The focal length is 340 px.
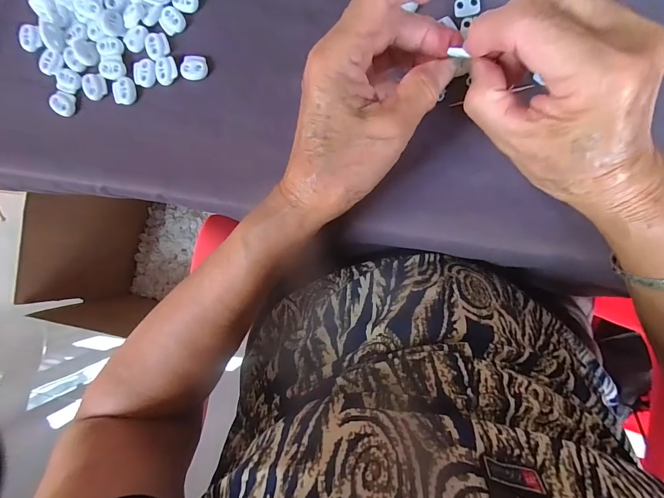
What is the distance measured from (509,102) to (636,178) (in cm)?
7.7

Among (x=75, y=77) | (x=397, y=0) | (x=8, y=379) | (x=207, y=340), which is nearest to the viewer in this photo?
(x=397, y=0)

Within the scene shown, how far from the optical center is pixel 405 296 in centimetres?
26.3

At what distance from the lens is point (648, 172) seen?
179mm

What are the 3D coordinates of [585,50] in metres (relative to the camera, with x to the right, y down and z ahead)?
(0.106, -0.083, 0.142)

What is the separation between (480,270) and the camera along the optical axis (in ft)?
0.970

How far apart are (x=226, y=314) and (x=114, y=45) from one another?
25.3 cm

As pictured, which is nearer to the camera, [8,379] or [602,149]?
[602,149]

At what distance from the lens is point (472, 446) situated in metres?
0.164

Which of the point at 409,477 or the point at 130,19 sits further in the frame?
the point at 130,19

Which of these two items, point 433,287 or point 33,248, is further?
point 33,248

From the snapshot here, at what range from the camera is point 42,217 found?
1.844ft

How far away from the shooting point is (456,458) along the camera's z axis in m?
0.158

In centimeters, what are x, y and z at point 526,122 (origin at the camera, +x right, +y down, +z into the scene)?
(10.0, -6.5, 17.5)

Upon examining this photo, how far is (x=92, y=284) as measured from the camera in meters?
0.685

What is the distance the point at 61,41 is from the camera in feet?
0.966

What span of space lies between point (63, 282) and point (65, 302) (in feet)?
0.142

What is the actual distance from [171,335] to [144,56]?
0.234 m

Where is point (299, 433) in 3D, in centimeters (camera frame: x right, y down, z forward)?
(-1.6, 9.4, 17.5)

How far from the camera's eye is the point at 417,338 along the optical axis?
0.768 ft

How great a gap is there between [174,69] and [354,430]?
299 mm

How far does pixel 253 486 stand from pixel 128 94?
30.5 centimetres

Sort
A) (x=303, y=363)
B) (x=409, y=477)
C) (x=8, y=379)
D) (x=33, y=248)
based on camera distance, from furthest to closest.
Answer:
(x=8, y=379)
(x=33, y=248)
(x=303, y=363)
(x=409, y=477)
